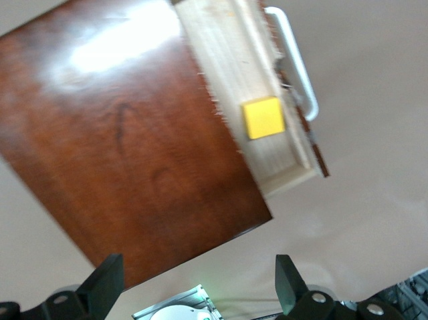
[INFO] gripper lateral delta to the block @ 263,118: 8.0 cm to the right
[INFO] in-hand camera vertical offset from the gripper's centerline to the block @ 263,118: 10.8 cm up
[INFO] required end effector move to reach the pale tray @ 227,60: 2.7 cm to the right; 19.2 cm up; 23.1 cm forward
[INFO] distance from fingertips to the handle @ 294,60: 31.0 cm
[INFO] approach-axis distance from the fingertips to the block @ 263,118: 22.7 cm
